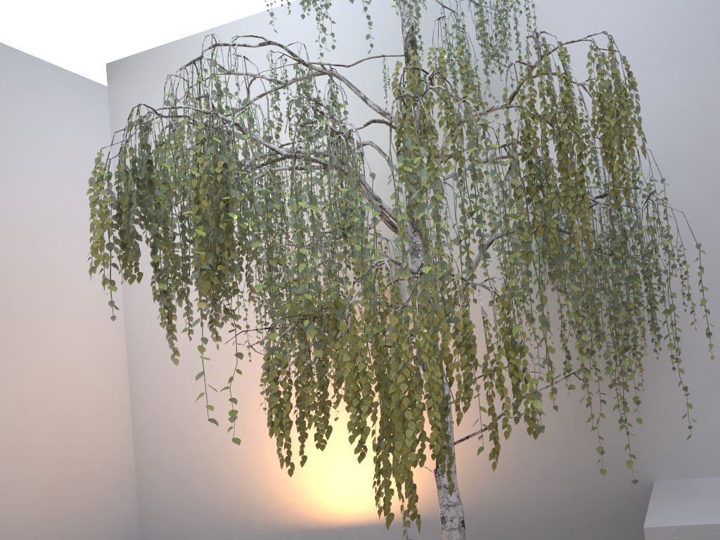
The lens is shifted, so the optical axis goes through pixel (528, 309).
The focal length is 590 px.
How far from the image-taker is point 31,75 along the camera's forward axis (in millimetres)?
3438

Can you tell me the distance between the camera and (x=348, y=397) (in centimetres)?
159

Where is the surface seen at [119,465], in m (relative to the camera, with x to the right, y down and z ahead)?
(-2.49, 0.96, 3.64)

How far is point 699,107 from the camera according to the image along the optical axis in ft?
9.45

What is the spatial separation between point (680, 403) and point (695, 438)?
0.18 meters

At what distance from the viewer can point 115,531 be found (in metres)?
3.56

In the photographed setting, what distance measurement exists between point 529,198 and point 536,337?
2.90 feet

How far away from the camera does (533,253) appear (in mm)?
2003

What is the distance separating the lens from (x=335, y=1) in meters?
3.46

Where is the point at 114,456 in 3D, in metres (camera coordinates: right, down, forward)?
(-2.51, 0.90, 3.62)

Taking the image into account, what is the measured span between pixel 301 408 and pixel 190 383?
88.3 inches

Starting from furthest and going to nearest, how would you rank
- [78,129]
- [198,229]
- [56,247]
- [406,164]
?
[78,129] → [56,247] → [198,229] → [406,164]

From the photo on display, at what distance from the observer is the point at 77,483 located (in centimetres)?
339

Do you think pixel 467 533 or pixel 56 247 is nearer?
pixel 467 533

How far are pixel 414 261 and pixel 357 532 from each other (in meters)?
1.67

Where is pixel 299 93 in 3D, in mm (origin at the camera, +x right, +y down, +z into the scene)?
(-1048, -982, 2678)

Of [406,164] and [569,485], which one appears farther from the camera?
[569,485]

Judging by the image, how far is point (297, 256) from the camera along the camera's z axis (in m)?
1.83

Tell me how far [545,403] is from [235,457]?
1.94 m

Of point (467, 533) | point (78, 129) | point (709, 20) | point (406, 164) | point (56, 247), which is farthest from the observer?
point (78, 129)

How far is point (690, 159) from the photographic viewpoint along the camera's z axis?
9.46ft

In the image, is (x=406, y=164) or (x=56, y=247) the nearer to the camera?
(x=406, y=164)

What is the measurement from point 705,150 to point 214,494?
11.1 ft
